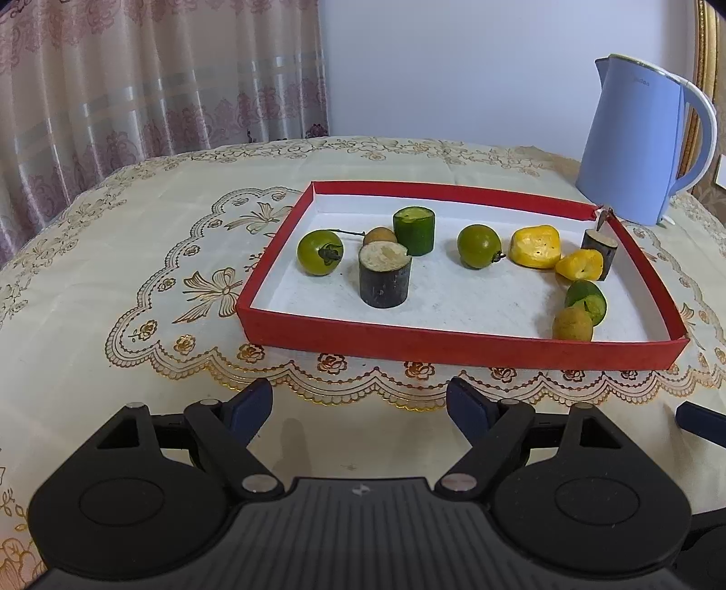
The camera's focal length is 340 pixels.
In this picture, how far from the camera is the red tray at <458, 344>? approximately 178mm
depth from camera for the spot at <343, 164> approximately 445mm
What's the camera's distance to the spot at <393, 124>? approximately 1110mm
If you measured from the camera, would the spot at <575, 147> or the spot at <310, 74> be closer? the spot at <575, 147>
